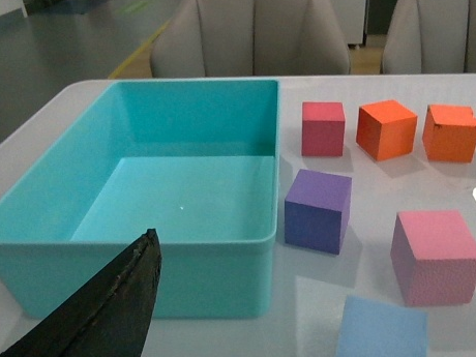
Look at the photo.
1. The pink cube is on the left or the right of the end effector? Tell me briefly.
Going by the photo, right.
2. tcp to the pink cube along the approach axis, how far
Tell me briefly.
Roughly 17.3 centimetres ahead of the tips.
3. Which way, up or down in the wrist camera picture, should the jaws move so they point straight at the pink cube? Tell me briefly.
In the picture, down.
